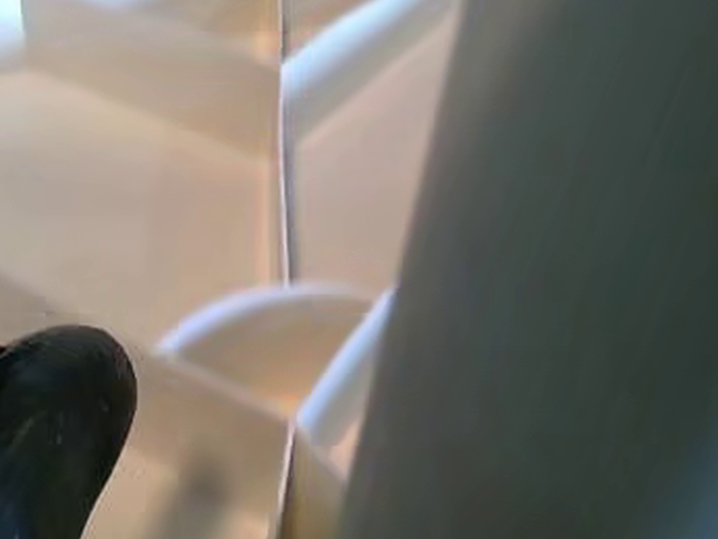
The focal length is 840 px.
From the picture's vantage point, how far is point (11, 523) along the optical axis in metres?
0.065

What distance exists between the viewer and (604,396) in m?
0.063

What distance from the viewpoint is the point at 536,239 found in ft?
0.205

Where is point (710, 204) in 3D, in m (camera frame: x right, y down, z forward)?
(0.022, -0.004, 0.054)

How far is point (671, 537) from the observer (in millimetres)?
62

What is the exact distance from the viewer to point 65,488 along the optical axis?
0.074 m

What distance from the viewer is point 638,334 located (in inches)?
2.41

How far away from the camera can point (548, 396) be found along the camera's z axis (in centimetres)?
6.6

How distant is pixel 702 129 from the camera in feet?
0.177

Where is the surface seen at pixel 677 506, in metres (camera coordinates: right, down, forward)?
(0.023, 0.017, 0.061)

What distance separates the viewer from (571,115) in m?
0.060
